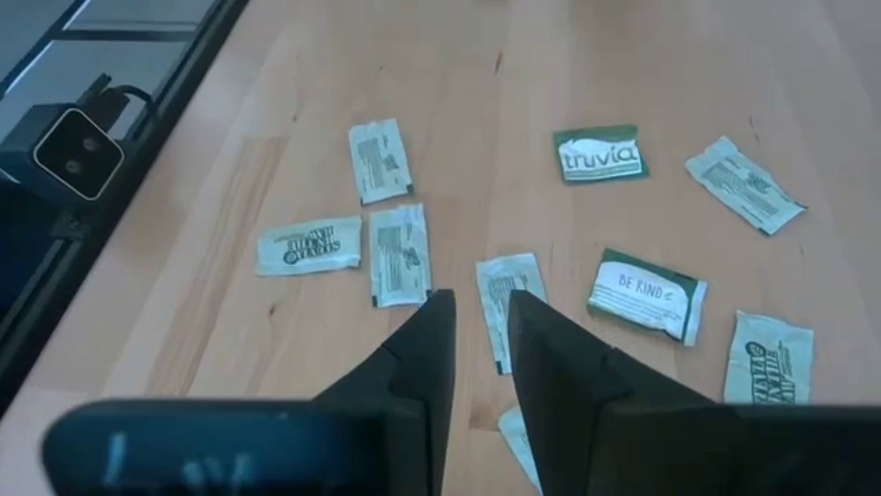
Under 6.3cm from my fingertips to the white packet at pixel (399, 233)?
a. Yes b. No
b.
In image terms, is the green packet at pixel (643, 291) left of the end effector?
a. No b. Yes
a.
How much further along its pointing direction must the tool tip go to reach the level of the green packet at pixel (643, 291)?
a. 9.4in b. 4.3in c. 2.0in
b.
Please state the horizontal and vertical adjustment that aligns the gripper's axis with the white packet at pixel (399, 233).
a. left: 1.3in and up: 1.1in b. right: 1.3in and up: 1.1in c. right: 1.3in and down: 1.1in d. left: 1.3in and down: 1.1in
d.
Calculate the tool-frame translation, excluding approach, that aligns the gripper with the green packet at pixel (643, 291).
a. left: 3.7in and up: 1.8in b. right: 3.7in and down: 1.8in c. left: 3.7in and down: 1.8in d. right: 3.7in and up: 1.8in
b.
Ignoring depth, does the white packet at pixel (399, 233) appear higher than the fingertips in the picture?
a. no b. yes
b.
